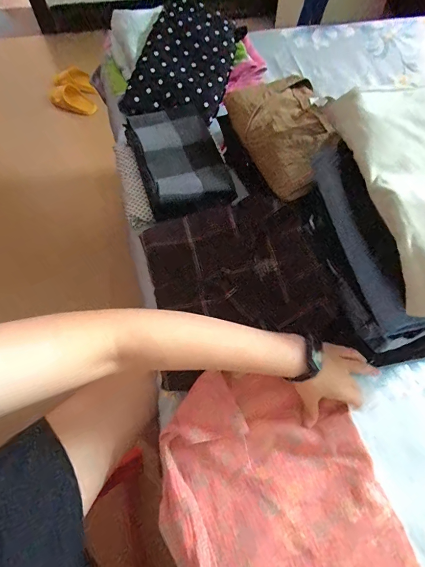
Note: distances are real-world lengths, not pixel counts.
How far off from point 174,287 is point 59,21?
64.95 inches

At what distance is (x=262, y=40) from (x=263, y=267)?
643 millimetres

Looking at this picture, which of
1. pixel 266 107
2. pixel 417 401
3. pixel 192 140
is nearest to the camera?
pixel 417 401

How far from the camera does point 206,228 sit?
21.29 inches

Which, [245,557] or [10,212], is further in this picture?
[10,212]

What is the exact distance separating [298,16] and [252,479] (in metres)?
2.130

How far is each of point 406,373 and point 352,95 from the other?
15.41 inches

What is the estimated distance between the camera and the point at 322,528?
38.4 cm

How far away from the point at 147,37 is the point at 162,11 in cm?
8.8

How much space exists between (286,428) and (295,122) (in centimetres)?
46.9

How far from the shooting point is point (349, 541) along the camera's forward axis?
377mm

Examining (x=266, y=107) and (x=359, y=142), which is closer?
(x=359, y=142)

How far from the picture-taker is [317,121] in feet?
1.668

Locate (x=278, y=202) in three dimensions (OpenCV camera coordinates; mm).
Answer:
(106, -131, 524)

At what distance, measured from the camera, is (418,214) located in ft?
1.064

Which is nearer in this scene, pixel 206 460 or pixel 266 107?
pixel 206 460

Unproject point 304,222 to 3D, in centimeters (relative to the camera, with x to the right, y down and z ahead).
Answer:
(14.2, -9.4, 50.2)

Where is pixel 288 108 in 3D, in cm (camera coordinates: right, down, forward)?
(12.8, -29.5, 54.9)

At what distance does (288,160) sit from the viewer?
51.7 cm

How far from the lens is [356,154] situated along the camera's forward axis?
1.178 feet

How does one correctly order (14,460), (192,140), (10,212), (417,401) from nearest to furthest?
(14,460), (417,401), (192,140), (10,212)

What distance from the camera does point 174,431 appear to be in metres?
0.424

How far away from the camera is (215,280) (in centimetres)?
51.5
